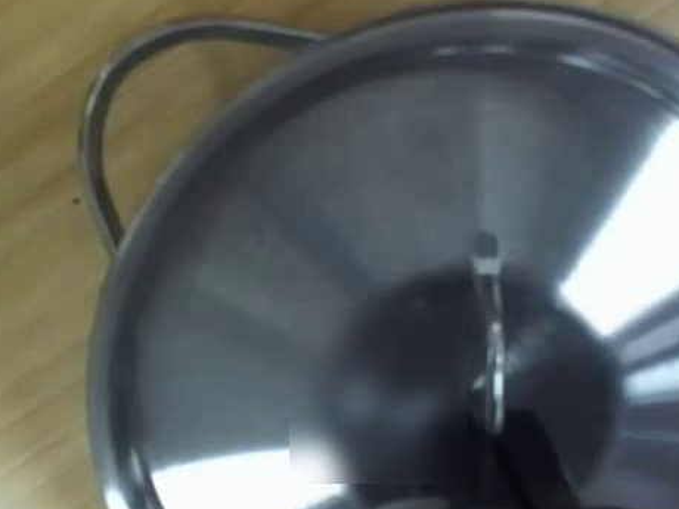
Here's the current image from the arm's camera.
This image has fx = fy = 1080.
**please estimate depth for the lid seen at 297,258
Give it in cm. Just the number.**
16.8

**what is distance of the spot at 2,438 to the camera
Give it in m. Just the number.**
0.232

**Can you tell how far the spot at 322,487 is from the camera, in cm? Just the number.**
17.0

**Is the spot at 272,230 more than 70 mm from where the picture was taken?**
Yep

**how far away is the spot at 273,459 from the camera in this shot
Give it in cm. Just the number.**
17.1

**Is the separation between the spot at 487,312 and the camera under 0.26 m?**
Yep

